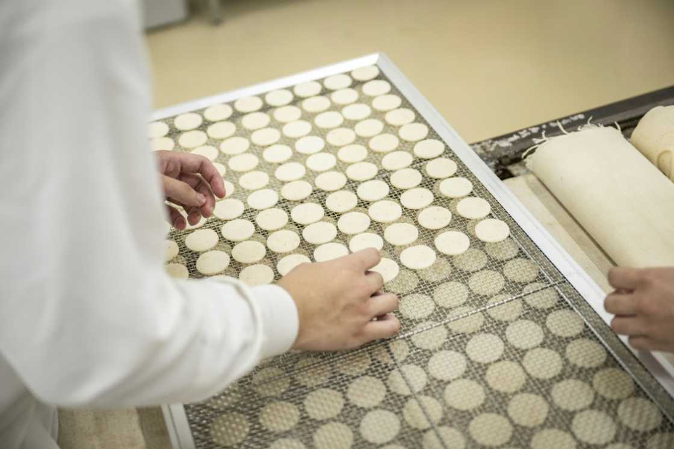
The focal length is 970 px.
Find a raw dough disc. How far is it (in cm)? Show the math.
Pixel: (593, 427)
Edge pixels: (571, 421), (615, 432)
Span in pixels = √((615 − 571)² + (432 − 421)²) = 45 px
Real span ≈ 4.2 cm
Depth = focal length × real span / span in pixels = 970 × 4.2 / 45 = 90.5 cm
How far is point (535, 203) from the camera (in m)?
1.311
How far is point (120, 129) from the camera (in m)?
0.729
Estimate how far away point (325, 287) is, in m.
0.961
